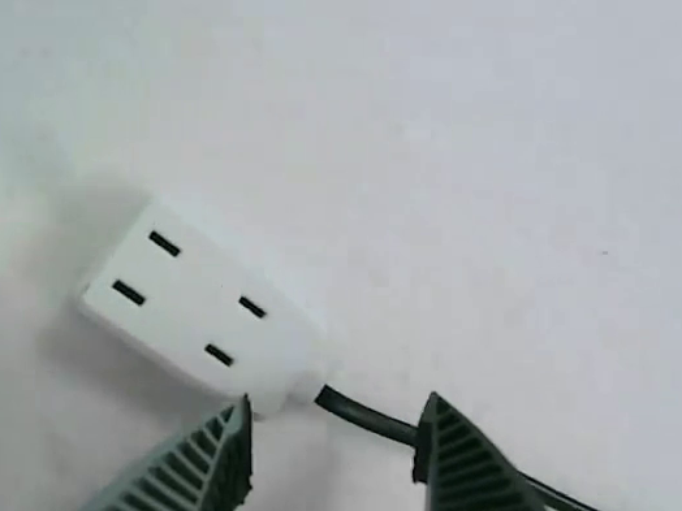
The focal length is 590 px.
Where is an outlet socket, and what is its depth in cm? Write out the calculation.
Position in the image: (201, 308)
Edge pixels: (112, 249), (312, 399)
Span in the image = √((312 - 112)² + (399 - 249)²) = 250 px
Actual span ≈ 6.1 cm
Distance = focal length · actual span / span in the image = 590 · 6.1 / 250 = 14.4 cm
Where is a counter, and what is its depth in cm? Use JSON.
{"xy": [454, 152], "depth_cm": 16.0}
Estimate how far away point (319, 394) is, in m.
0.150
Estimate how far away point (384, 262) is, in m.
0.155
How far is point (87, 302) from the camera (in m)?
0.128
